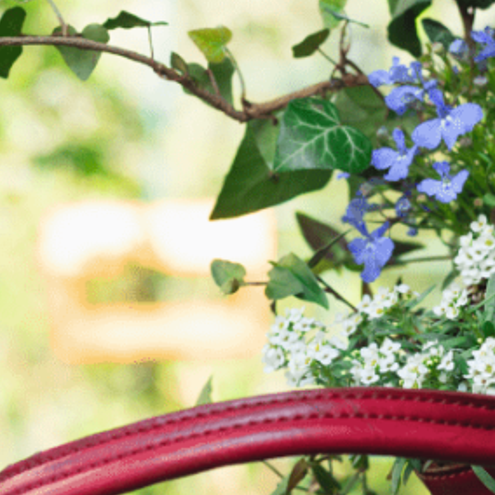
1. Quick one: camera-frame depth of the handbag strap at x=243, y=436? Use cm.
34.1
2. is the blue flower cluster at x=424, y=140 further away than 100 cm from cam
No
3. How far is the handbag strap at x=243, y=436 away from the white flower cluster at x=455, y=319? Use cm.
12.0
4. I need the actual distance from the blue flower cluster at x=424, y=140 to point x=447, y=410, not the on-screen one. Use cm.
14.1
